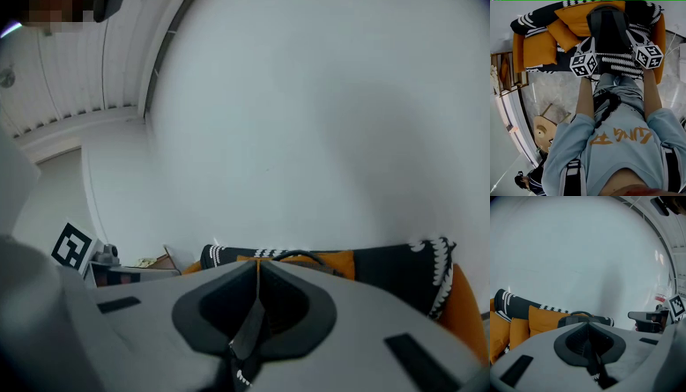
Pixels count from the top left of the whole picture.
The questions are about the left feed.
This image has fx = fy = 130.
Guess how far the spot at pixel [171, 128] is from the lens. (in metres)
It's roughly 1.127 m from the lens.
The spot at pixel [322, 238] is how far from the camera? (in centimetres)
I'd estimate 44.6 cm.
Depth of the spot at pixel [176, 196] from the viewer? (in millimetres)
About 1483 mm.
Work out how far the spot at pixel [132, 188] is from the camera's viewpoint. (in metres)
Around 1.513 m.
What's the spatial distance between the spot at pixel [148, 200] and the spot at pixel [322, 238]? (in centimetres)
It's about 198.8 cm.
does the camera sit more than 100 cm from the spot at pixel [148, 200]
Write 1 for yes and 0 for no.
1
